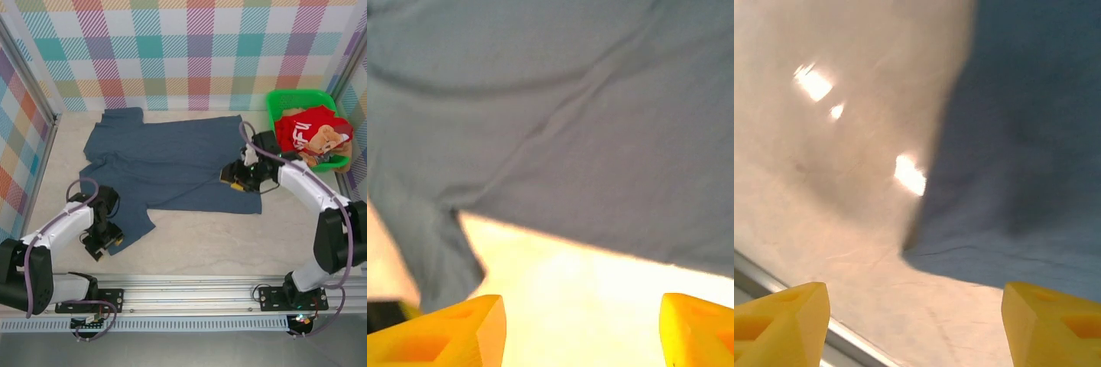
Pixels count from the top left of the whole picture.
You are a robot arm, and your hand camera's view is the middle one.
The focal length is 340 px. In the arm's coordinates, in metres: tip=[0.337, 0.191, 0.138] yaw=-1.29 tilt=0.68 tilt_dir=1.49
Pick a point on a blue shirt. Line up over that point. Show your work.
Blue shirt: at (606, 120)
Going straight down, the gripper lands at: (718, 202)
Gap right in the picture ≈ -0.073 m
Gap up in the picture ≈ 0.044 m
Picture right, in the arm's axes = (cos(yaw), sin(yaw)) = (cos(-1.29), sin(-1.29)) = (0.277, -0.961)
Picture up, in the arm's axes = (-sin(yaw), cos(yaw)) = (0.961, 0.277)
Move = gap right × picture right + gap up × picture up = -0.073 × (0.277, -0.961) + 0.044 × (0.961, 0.277) = (0.022, 0.082) m
New position = tip + move = (0.337, 0.191) + (0.022, 0.082) = (0.359, 0.273) m
Distance to move = √(0.022² + 0.082²) = 0.085 m
Already lined up (within 0.02 m)? 0.085 ≥ 0.02, so no
